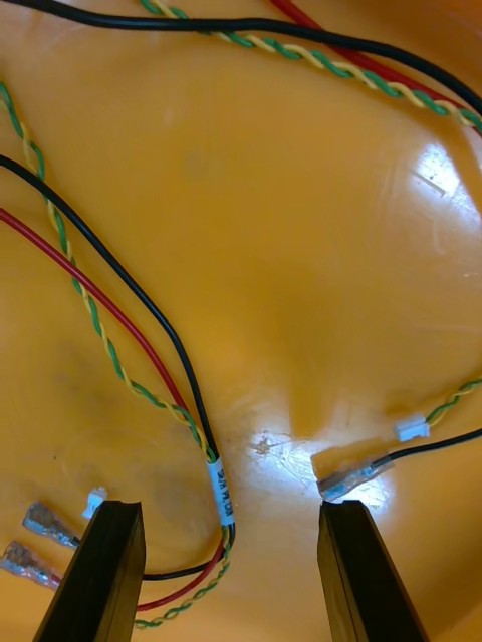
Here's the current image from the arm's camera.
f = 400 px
So how far away from us is the spot at column 441, row 409 in this picture?
[1] 17 cm
[2] 11 cm
[3] 27 cm
[4] 7 cm
2
Tell me the distance from the viewpoint to the spot at column 19, row 327.
[1] 18 cm
[2] 10 cm
[3] 5 cm
[4] 3 cm
2
distance from camera to the spot at column 64, row 166?
[1] 8 cm
[2] 14 cm
[3] 23 cm
1
Depth reading at the spot at column 308, row 83?
[1] 4 cm
[2] 1 cm
[3] 2 cm
[4] 8 cm
4
Determine whether the spot at column 392, row 125 or the spot at column 212, row 451 is closer to the camera.
[1] the spot at column 392, row 125
[2] the spot at column 212, row 451
1
At what distance from the camera does the spot at column 207, row 323 appear?
[1] 20 cm
[2] 14 cm
[3] 10 cm
3
Distance from the spot at column 19, row 327 to the spot at column 212, row 451?
[1] 6 cm
[2] 4 cm
1
Could you tell me how far apart the spot at column 308, row 83 and the spot at column 441, row 409 really are?
[1] 9 cm
[2] 15 cm
1
